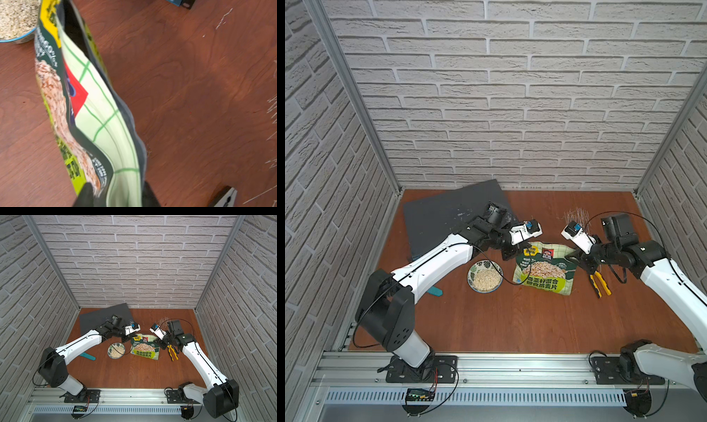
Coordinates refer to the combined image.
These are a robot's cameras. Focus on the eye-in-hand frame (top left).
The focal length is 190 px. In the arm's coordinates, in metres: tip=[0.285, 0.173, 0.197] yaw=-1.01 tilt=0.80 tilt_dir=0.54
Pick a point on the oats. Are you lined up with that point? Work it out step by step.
Oats: at (15, 13)
Spot straight below the gripper: (119, 194)
Error right in the image: about -0.168 m
Error up in the image: about 0.218 m
Image right, in the arm's axes = (cos(yaw), sin(yaw)) = (cos(-1.01), sin(-1.01)) = (0.532, -0.847)
Image up, in the arm's axes = (-sin(yaw), cos(yaw)) = (0.847, 0.532)
Move = error right * image right + error up * image up = -0.168 * (0.532, -0.847) + 0.218 * (0.847, 0.532) = (0.095, 0.258) m
Goal = tip + move = (0.285, 0.173) + (0.095, 0.258) = (0.380, 0.431) m
Distance to move = sqrt(0.095^2 + 0.258^2) = 0.275 m
Lined up (within 0.02 m)? 0.275 >= 0.02, so no
